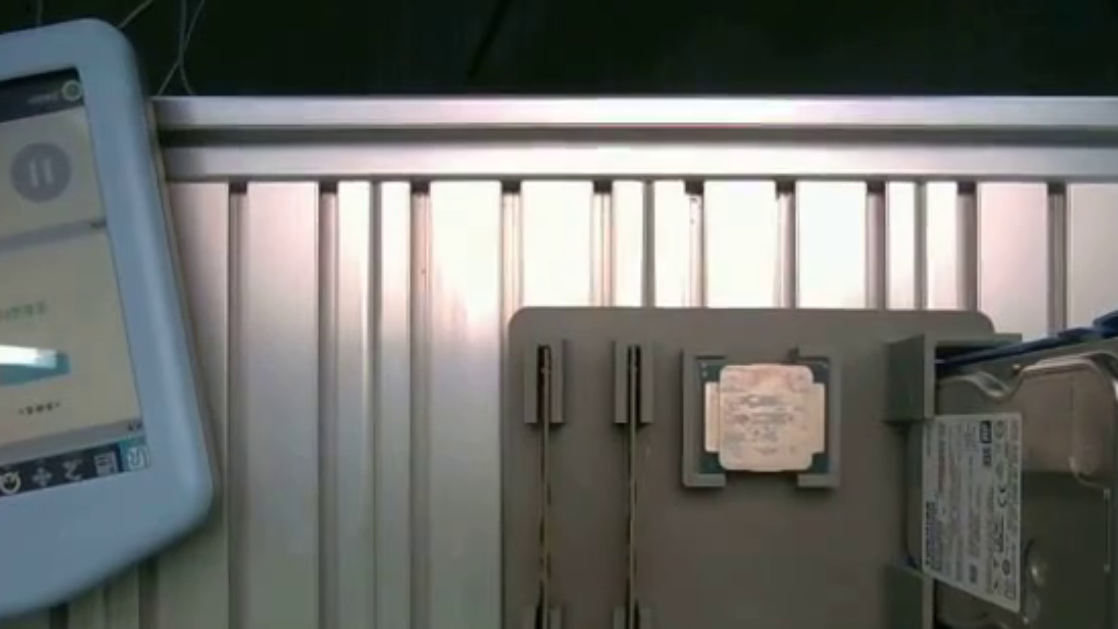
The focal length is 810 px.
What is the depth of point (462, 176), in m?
0.350
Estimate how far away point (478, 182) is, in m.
0.350
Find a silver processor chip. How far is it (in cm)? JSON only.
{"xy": [766, 421], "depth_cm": 32.7}
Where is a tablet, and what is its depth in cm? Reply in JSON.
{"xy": [47, 301], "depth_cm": 31.6}
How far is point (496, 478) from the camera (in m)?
0.346
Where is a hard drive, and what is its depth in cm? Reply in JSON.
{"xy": [1037, 525], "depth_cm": 23.5}
